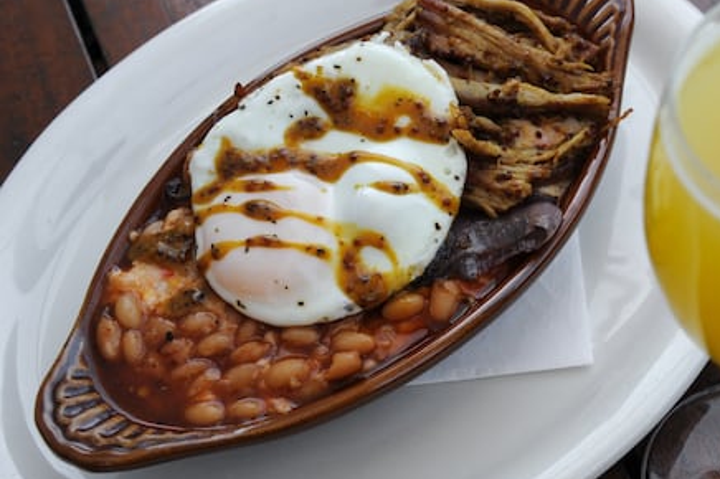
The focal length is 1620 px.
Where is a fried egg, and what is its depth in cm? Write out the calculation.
Location: (327, 185)
Opposite edges: (222, 298), (440, 66)
Apparent size = sqrt((440 - 222)**2 + (298 - 66)**2) = 318 px
True size ~ 10.4 cm
Distance from the camera = focal length * true size / apparent size = 1620 * 10.4 / 318 = 53.0 cm
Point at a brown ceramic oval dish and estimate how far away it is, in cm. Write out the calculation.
Location: (154, 443)
Opposite edges: (65, 458), (630, 27)
Apparent size = sqrt((630 - 65)**2 + (458 - 27)**2) = 711 px
True size ~ 21.9 cm
Distance from the camera = focal length * true size / apparent size = 1620 * 21.9 / 711 = 49.9 cm
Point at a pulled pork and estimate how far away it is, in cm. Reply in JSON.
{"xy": [511, 91], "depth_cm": 55.1}
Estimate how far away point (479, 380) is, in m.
0.521
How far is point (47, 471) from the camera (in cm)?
50.9
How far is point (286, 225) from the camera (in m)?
0.522
